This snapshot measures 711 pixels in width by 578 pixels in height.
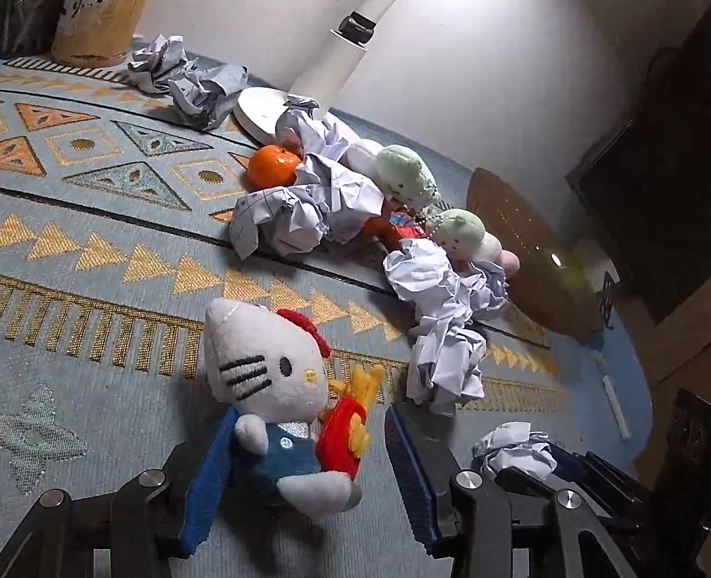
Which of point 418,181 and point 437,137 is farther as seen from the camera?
point 437,137

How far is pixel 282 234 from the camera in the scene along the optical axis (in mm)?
196

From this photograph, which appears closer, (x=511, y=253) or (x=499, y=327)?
(x=511, y=253)

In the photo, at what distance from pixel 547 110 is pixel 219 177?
1.696 ft

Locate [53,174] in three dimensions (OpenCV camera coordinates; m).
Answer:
(-0.178, -0.076, 0.149)

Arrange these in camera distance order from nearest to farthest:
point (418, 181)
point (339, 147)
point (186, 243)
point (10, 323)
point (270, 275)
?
point (10, 323) < point (186, 243) < point (270, 275) < point (418, 181) < point (339, 147)

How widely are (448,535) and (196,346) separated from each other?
0.430 feet

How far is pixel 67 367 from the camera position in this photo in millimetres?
104

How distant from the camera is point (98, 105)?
0.684 ft

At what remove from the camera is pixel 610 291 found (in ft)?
1.769

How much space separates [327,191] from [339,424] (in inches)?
5.65

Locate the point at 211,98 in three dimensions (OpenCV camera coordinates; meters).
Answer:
(-0.109, -0.156, 0.239)

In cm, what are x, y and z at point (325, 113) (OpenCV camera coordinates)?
(-2.9, -20.3, 37.4)

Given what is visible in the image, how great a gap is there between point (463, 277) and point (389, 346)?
0.107 metres

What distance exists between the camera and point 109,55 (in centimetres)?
24.0

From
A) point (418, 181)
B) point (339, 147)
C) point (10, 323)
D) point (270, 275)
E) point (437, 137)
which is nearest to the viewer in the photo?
point (10, 323)

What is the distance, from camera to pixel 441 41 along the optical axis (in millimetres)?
372

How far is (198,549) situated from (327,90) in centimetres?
39.7

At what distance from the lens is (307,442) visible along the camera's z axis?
119 mm

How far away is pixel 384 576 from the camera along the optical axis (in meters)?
0.127

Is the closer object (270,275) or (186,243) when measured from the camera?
(186,243)

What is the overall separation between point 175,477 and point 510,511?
7.9 centimetres

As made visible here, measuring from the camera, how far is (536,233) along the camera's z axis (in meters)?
0.526
